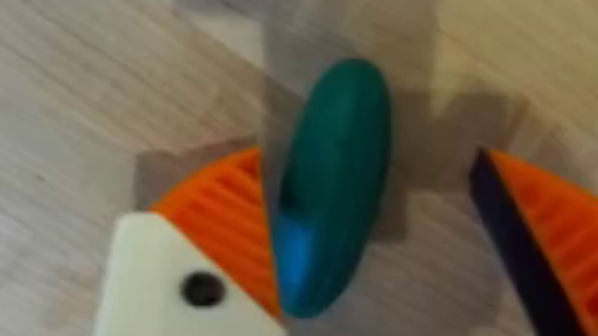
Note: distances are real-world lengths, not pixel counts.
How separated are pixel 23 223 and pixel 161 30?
0.270 ft

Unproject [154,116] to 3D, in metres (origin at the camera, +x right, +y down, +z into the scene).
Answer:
(-0.049, -0.018, 0.195)

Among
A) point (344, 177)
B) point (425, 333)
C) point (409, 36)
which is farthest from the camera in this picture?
point (425, 333)

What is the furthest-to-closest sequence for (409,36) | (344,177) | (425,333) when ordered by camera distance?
1. (425,333)
2. (409,36)
3. (344,177)

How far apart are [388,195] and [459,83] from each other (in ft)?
0.15

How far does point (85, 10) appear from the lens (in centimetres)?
18.2

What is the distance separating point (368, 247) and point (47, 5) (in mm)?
140

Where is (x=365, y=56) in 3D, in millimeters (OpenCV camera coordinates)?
(22, -38, 203)

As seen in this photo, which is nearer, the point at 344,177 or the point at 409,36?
the point at 344,177

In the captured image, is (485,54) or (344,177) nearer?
(344,177)

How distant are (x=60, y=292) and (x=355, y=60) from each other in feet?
0.43

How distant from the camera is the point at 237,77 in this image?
0.645 feet

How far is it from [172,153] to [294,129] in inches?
1.69

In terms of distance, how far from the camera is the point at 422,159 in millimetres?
218

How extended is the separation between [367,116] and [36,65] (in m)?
0.11

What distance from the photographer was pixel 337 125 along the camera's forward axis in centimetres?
17.9

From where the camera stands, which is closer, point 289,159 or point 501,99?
point 289,159

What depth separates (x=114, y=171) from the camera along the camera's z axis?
0.648 feet

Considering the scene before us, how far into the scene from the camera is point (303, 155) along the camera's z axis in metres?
0.18

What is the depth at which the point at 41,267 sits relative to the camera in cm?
20.2

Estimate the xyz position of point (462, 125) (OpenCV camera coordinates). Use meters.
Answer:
(0.057, -0.015, 0.217)

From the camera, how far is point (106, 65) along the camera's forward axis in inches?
7.37

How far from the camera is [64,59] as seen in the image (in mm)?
184
